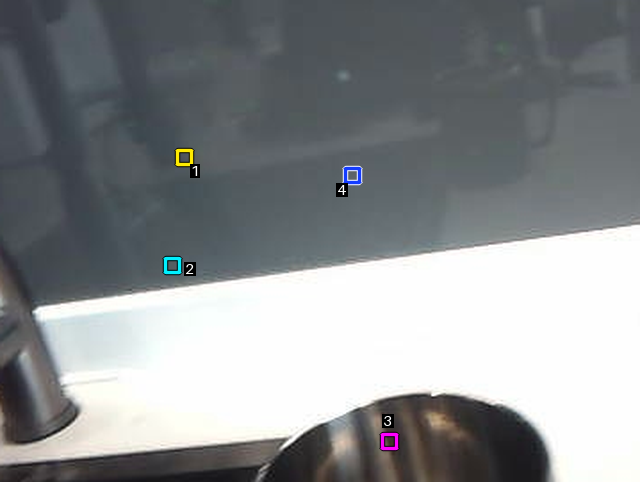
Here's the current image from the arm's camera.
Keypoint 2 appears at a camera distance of 565mm.
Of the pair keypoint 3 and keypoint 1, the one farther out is keypoint 1.
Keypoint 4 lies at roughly 518mm from the camera.
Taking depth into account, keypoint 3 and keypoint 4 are 282mm apart.
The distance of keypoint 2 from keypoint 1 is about 77mm.
